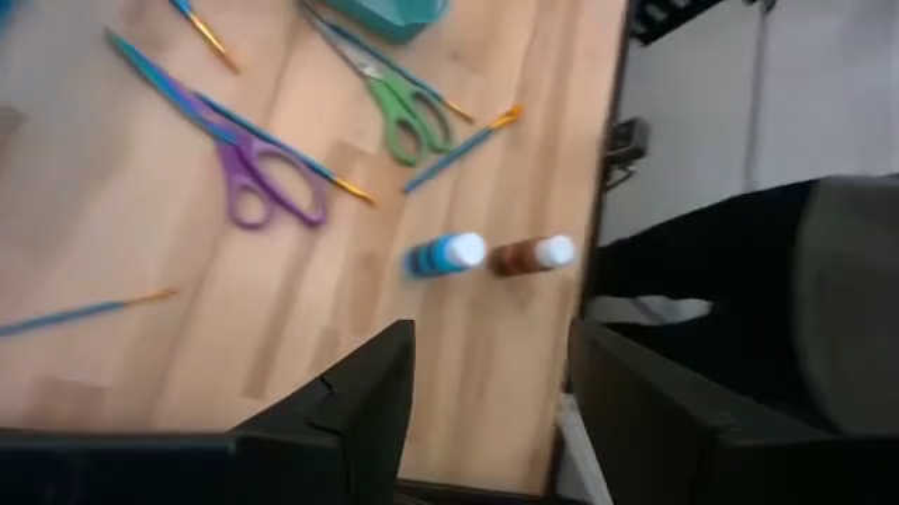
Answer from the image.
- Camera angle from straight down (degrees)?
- 29°.
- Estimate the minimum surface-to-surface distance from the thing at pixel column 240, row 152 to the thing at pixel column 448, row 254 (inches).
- 3 inches.
